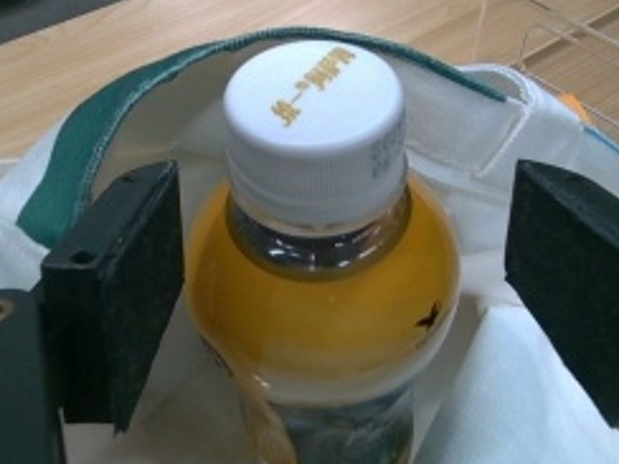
The estimated width of the white cap is 2.8 centimeters.
